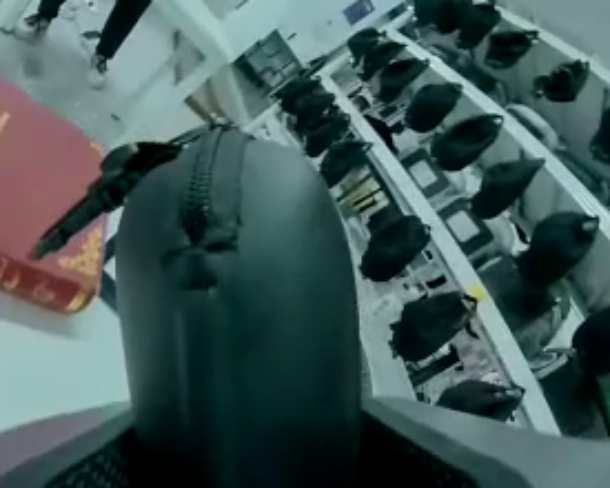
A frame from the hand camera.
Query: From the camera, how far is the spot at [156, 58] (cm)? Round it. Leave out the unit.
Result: 265
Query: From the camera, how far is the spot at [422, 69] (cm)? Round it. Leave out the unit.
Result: 135
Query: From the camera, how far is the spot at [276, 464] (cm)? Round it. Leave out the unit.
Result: 8
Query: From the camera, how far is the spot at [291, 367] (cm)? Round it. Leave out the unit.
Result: 8
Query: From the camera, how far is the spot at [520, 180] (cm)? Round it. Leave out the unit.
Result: 92
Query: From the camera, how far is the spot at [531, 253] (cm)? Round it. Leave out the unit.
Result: 86
